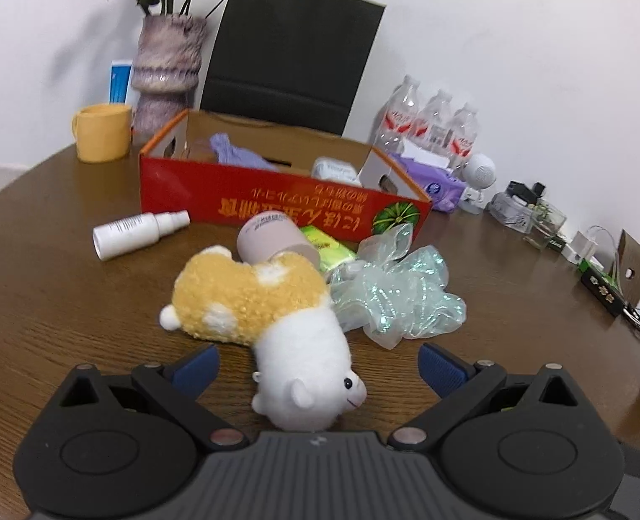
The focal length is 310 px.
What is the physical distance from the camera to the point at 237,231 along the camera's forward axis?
32.3 centimetres

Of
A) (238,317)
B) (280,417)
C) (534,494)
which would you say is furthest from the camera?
(238,317)

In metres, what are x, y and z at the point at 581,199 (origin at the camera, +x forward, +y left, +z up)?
(0.707, -0.811, 0.196)

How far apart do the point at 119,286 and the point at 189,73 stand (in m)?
0.44

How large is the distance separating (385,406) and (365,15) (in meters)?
0.54

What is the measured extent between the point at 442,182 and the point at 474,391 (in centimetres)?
51.7

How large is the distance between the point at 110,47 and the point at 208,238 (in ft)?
1.98

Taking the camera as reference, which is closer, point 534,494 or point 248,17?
point 534,494

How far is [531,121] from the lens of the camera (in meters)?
0.59

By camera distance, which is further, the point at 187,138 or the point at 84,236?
the point at 187,138

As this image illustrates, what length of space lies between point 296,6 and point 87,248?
1.515 ft

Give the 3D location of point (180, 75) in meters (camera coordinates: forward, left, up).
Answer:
(0.443, 0.246, 0.328)

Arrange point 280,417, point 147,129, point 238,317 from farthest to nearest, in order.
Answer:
point 147,129 → point 238,317 → point 280,417

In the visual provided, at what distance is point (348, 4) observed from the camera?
0.38 m

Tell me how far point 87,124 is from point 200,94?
27.0cm

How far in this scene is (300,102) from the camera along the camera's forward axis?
0.48 metres

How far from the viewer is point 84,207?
0.927 feet

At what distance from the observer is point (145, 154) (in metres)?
0.26

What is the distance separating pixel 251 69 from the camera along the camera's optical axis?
441 millimetres

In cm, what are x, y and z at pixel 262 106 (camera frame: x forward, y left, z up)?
(47.7, 9.6, 26.0)

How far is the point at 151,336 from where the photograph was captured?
191 mm

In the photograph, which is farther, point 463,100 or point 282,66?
point 463,100

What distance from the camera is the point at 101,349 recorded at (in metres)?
0.17
